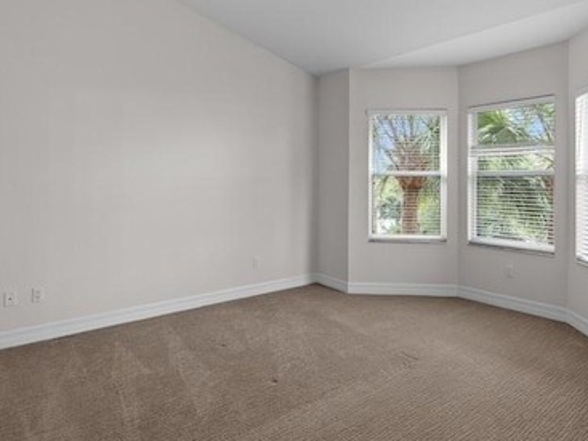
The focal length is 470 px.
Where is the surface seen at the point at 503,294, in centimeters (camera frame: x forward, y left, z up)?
(475, -214, -73)

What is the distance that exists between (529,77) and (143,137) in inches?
147

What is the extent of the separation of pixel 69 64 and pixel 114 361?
7.94 ft

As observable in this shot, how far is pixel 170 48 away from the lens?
14.7ft

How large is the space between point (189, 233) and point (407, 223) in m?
2.39

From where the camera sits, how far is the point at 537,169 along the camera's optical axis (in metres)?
4.39

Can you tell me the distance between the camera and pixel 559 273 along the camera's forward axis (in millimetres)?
4283

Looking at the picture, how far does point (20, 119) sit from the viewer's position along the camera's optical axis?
3.75 meters

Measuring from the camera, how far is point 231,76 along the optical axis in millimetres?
4932

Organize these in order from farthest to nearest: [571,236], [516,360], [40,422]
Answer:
1. [571,236]
2. [516,360]
3. [40,422]

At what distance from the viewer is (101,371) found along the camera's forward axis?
11.1 ft

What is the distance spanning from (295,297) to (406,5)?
315cm

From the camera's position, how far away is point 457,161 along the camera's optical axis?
5.03 m

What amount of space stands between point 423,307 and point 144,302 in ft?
8.91

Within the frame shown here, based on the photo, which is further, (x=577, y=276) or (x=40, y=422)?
(x=577, y=276)

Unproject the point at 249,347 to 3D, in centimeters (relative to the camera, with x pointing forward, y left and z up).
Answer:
(380, 34, -97)

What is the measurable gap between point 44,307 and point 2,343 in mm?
366

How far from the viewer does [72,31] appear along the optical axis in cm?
393

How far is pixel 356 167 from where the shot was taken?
530 centimetres

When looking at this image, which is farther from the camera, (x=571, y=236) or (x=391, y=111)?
(x=391, y=111)

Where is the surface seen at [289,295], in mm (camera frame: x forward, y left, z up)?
(5281, 40, -812)

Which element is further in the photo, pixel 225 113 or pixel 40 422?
pixel 225 113

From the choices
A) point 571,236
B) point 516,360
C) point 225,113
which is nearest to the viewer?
point 516,360
